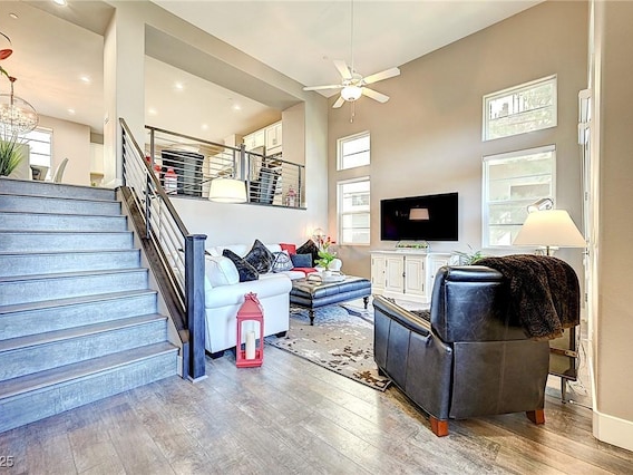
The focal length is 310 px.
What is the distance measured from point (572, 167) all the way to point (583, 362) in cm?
259

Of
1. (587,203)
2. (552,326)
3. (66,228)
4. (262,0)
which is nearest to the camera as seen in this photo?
(552,326)

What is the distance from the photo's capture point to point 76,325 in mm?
2347

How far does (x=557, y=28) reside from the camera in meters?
4.34

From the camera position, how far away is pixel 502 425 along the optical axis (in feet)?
6.32

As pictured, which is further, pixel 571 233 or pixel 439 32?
pixel 439 32

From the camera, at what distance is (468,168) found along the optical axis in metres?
5.21

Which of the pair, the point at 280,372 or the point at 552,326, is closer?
the point at 552,326

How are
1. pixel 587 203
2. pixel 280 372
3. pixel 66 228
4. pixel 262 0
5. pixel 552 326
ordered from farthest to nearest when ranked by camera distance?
pixel 262 0 → pixel 587 203 → pixel 66 228 → pixel 280 372 → pixel 552 326

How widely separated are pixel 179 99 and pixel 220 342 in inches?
258

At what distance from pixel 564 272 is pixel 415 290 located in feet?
11.8

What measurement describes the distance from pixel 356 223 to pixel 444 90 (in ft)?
10.0

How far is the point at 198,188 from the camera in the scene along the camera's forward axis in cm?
541

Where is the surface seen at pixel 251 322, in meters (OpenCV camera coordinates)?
(-0.63, 0.81, 2.94)

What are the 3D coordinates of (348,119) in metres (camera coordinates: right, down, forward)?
(0.71, -2.67, 7.05)

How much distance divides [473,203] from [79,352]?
17.6 ft

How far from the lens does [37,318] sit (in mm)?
2184

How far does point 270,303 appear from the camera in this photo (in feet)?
10.7

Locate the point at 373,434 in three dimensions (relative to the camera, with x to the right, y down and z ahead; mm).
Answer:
(330, 1141, 1805)

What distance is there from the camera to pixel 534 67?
15.0 ft

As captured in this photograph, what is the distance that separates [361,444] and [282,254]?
400 cm

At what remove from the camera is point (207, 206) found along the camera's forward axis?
5204 mm

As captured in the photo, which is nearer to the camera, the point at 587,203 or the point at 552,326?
the point at 552,326
